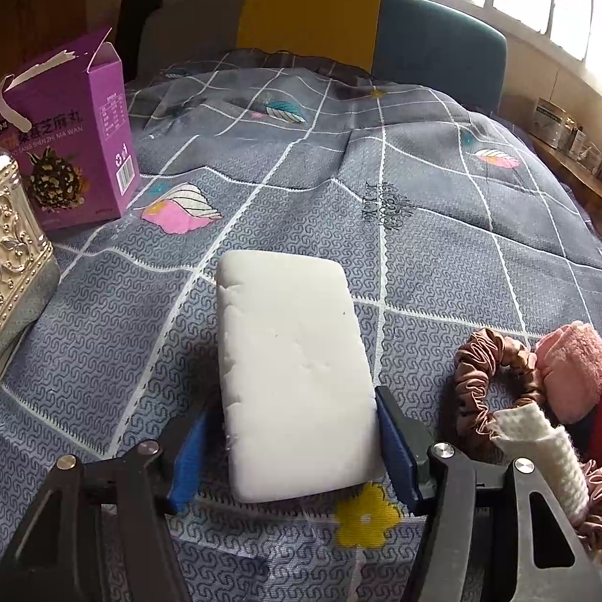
[request] gripper aperture needed for the white rectangular foam sponge? Report lengths in centimeters.
[reply] The real-world width of the white rectangular foam sponge is close to 5.3 cm.
[request] please estimate depth for the grey checked quilt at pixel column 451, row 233
Report lengths in centimeters.
[reply] The photo places the grey checked quilt at a depth of 20.2 cm.
[request] distance the white rectangular foam sponge at pixel column 297, row 386 and the grey checked quilt at pixel column 451, row 233
Report lengths in centimeters.
[reply] The actual distance between the white rectangular foam sponge at pixel column 297, row 386 and the grey checked quilt at pixel column 451, row 233 is close to 18.3 cm.
